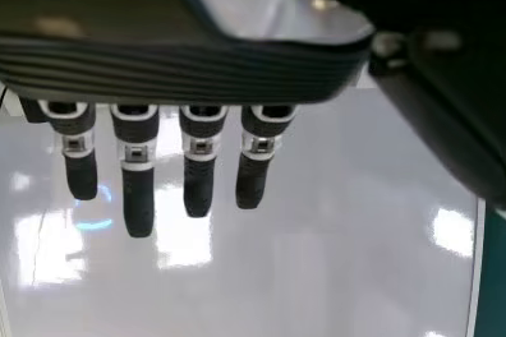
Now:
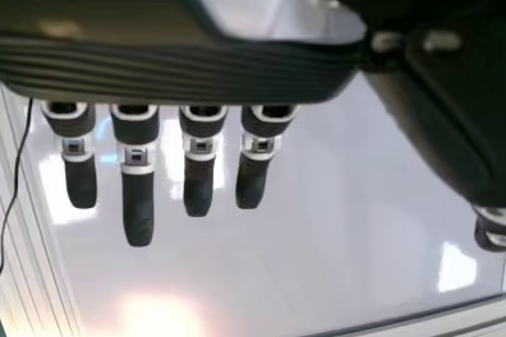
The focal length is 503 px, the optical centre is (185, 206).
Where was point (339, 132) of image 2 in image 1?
[297, 219]
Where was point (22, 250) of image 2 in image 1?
out of view
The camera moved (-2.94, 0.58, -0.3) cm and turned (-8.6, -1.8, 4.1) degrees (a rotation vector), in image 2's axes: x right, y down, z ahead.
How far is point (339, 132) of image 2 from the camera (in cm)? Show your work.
Match in image 1: (297, 219)
Lens distortion: too large to triangulate
Estimated depth ≈ 48.1 cm
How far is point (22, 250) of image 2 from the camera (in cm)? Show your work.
Match in image 1: out of view, so can't triangulate
Estimated depth ≈ 52.0 cm
